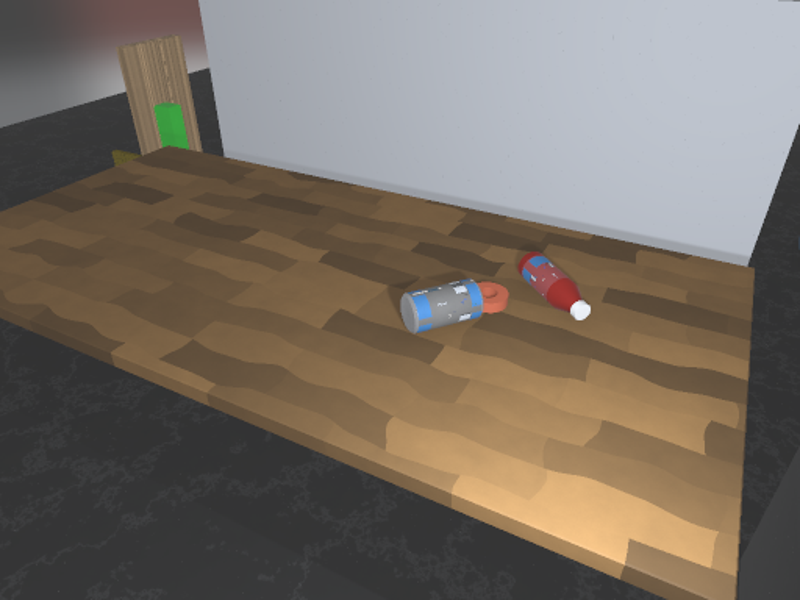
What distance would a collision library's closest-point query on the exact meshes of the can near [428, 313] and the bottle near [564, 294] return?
~12.1 cm
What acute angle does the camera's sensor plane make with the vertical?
~33 degrees
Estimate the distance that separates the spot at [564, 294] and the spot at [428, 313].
~23.4 cm
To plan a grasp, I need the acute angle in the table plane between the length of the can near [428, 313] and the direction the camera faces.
~67 degrees
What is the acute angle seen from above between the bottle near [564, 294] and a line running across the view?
~70 degrees
